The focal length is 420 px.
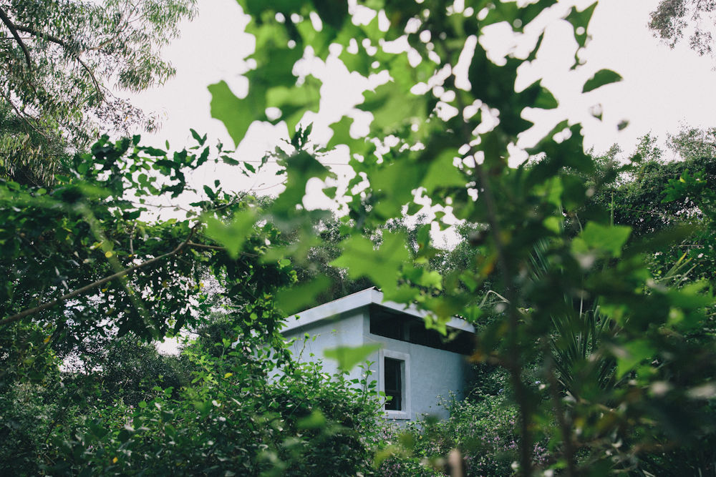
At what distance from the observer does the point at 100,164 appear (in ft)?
6.88

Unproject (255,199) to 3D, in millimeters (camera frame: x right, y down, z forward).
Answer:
(-644, -243, 2656)

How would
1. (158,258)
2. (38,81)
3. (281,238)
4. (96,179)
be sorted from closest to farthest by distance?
(158,258) → (96,179) → (281,238) → (38,81)

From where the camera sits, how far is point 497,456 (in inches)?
19.9

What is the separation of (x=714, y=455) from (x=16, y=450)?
177 inches

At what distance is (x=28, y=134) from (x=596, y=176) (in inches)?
367

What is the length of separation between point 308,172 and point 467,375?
12.0 meters

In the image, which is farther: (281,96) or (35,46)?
(35,46)

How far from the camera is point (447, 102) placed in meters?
0.52

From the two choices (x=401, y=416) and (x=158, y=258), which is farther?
(x=401, y=416)

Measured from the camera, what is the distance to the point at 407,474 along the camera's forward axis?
323 centimetres

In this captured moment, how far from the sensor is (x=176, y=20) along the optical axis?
28.5 ft

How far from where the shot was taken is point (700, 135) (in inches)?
504

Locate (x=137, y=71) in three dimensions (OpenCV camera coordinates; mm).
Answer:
(-4383, -3321, 8430)

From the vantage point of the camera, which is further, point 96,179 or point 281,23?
point 96,179

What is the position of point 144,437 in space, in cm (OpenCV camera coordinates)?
(-121, 113, 240)

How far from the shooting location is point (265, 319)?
282 centimetres

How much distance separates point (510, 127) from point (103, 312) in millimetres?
2683

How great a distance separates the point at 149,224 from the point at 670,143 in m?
15.9

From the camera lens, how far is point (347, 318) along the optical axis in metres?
9.29

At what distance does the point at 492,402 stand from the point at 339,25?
848cm

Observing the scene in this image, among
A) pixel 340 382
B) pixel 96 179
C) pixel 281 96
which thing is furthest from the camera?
pixel 340 382

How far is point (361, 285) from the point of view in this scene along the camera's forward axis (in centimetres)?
1681
